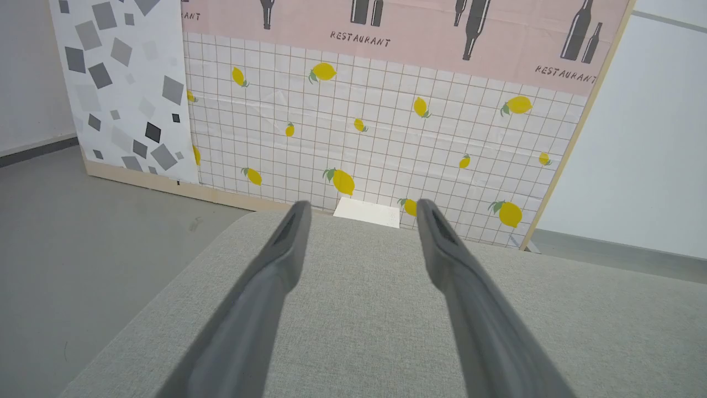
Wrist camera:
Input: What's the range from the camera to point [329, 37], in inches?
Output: About 29.6 in.
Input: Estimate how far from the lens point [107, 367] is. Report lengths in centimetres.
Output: About 22.1 cm.
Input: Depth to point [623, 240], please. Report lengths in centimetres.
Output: About 103.0 cm.
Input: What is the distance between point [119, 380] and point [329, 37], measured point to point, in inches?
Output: About 31.7 in.
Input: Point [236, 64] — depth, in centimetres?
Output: About 81.9 cm.
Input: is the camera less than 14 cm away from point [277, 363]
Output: No.
